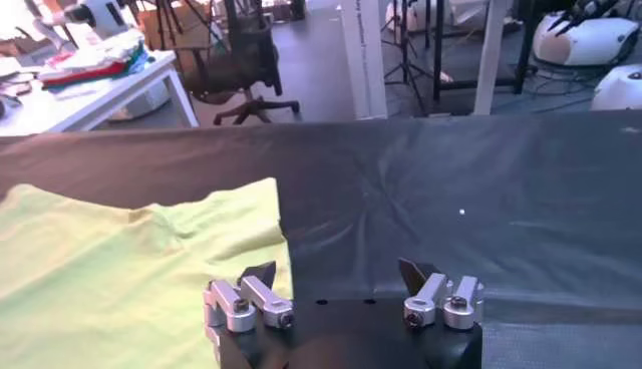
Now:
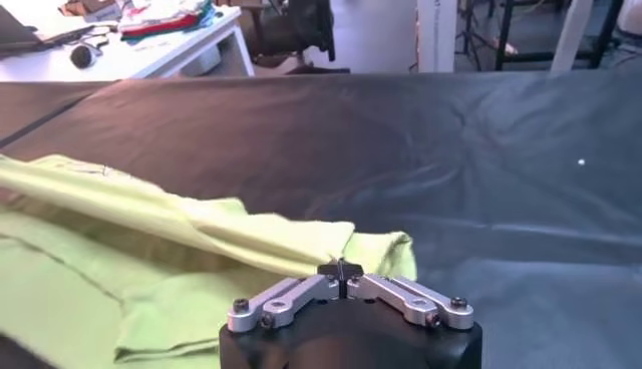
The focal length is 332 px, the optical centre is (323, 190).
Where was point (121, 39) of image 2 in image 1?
[43, 88]
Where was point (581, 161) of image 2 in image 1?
[461, 213]
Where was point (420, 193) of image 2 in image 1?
[315, 253]
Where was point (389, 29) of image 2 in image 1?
[336, 61]
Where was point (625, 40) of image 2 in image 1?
[541, 67]
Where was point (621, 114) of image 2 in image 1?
[500, 161]
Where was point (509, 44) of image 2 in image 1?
[444, 73]
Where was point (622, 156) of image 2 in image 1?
[498, 204]
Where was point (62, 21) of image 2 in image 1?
out of view
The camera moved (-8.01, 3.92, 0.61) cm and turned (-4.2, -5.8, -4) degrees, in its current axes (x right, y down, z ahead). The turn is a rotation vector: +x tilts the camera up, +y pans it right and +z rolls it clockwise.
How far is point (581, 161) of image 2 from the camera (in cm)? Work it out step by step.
Match in image 1: (461, 213)
Lens distortion: small
Without the rotation = (461, 213) rotated by (4.2, 5.8, 4) degrees = (500, 200)
Parallax in x = 500 - 581 = -81 px
Pixels from centre = 500 - 323 = 177 px
Depth = (focal length * move right - pixels from centre * move ahead) / parallax = (332 * (-8.01) - 177 * 0.61) / (-81) = (-2659.32 - 107.97) / (-81) = -2767.29 / (-81) = 34.2 cm
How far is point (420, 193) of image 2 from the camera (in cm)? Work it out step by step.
Match in image 1: (315, 253)
Lens distortion: small
Without the rotation = (315, 253) rotated by (4.2, 5.8, 4) degrees = (345, 229)
Parallax in x = 345 - 420 = -75 px
Pixels from centre = 345 - 323 = 22 px
Depth = (focal length * move right - pixels from centre * move ahead) / parallax = (332 * (-8.01) - 22 * 0.61) / (-75) = (-2659.32 - 13.42) / (-75) = -2672.74 / (-75) = 35.6 cm
